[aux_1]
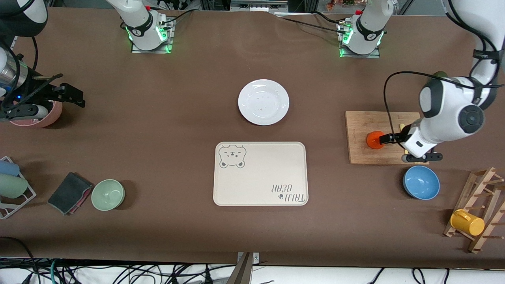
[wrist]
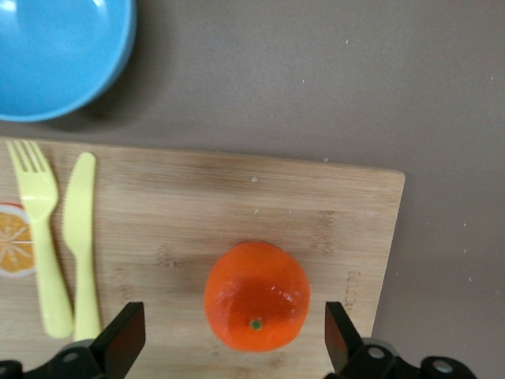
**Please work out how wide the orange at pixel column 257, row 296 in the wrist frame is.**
Around 2.8 inches

